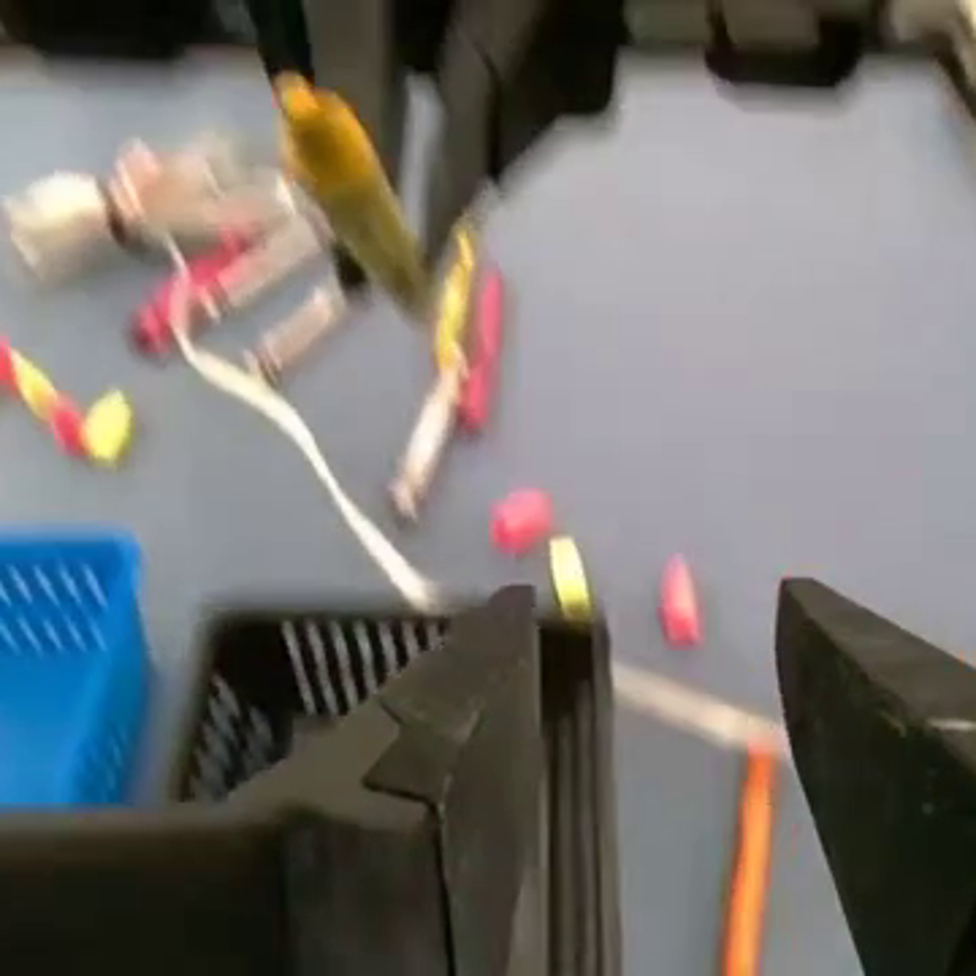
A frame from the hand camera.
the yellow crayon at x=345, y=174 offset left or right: left 3.4 cm
